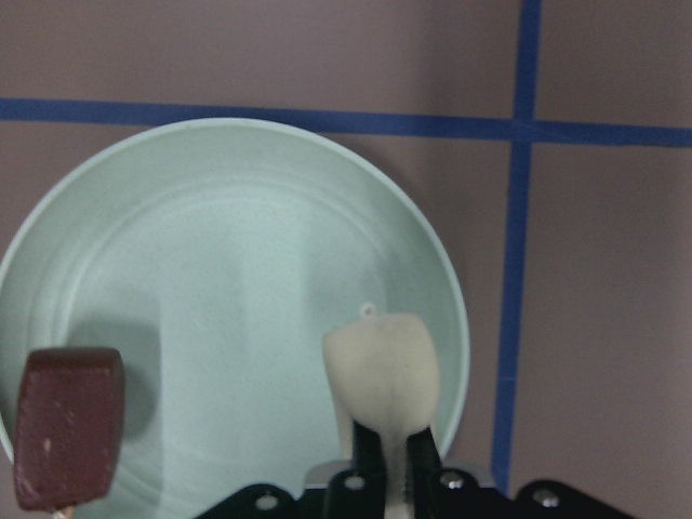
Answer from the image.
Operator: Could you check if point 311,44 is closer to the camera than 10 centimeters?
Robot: No
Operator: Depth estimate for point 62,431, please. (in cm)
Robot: About 18.4 centimeters
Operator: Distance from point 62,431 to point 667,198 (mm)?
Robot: About 278 millimeters
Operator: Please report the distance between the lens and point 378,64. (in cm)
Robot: About 22.5 centimeters
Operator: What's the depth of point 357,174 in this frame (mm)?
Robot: About 212 millimeters
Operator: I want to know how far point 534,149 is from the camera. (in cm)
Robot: About 23.2 centimeters
